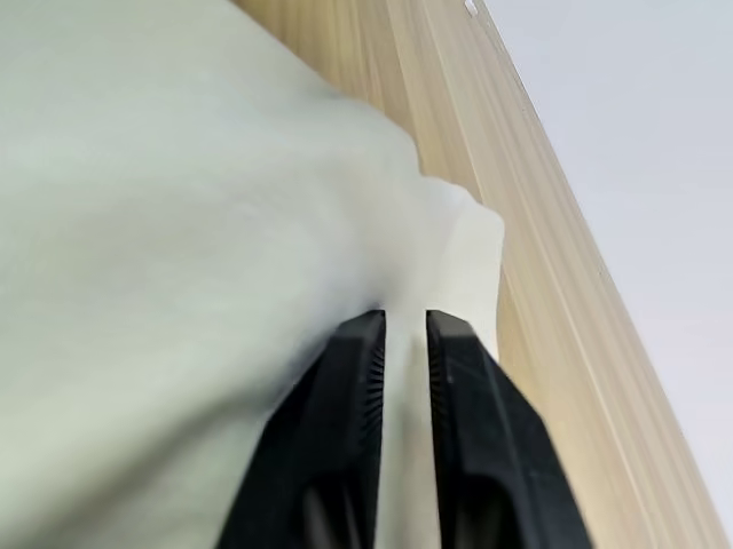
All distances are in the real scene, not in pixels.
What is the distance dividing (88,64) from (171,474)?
0.353 feet

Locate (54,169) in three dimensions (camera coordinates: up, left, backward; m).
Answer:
(0.029, 0.073, -0.079)

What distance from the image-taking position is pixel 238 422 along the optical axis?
0.239 feet

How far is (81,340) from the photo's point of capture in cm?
7.2

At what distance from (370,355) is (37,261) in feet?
0.239

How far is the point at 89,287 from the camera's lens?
7.6 cm

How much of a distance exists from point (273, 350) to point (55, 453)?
43 mm

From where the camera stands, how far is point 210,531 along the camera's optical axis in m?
0.072

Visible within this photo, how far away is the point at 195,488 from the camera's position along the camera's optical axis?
7.4 cm

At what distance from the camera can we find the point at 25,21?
0.088 metres

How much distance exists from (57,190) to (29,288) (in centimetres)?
2.4

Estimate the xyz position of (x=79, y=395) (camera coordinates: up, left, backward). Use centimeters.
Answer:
(-2.0, 5.8, -6.8)

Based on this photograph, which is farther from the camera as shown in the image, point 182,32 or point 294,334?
point 182,32

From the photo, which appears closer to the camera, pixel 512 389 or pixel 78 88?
pixel 512 389

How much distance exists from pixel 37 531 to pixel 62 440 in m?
0.015

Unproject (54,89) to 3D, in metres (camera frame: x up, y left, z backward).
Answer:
(0.051, 0.080, -0.085)

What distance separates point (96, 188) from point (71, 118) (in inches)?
0.81

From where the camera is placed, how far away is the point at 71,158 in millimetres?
81

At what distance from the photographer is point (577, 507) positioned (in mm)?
50

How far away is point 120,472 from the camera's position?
0.228 feet
